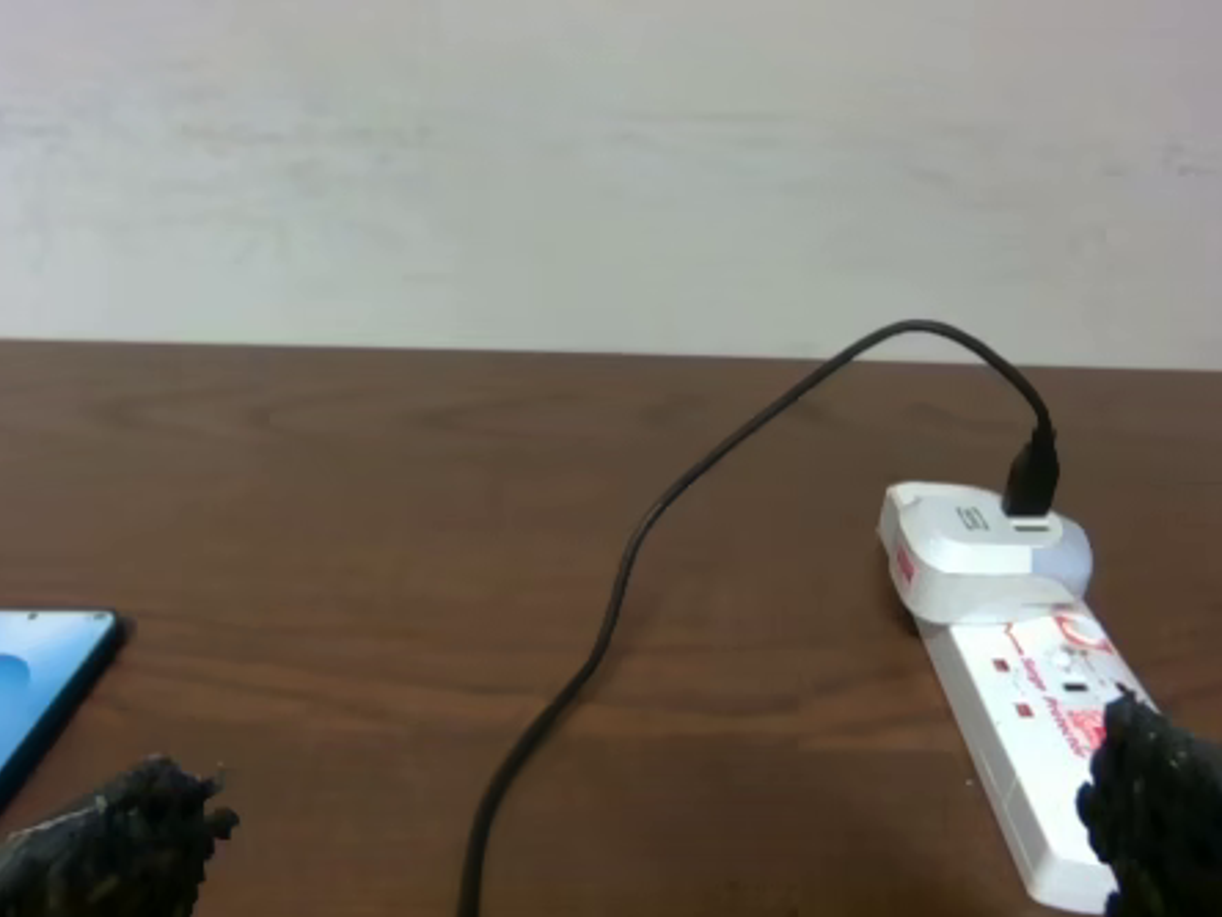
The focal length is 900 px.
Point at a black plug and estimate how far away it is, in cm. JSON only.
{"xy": [1036, 472], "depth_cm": 33.5}
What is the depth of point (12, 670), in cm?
33.1
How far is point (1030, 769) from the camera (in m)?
0.278
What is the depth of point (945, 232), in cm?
55.8
